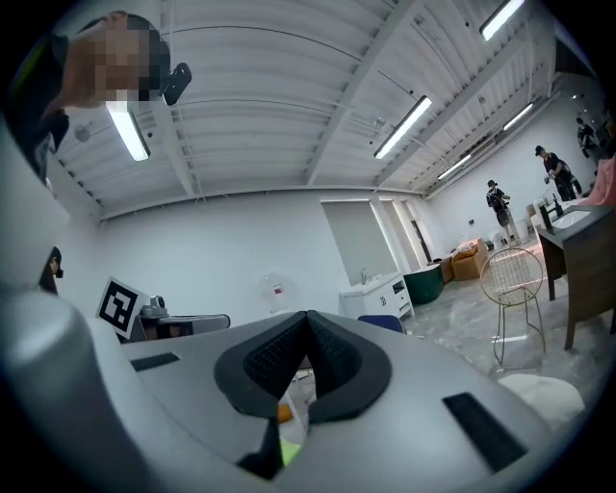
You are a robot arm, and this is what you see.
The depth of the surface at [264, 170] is 2.14 metres.
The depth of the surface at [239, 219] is 2.03 metres.
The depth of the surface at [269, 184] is 2.27 metres.
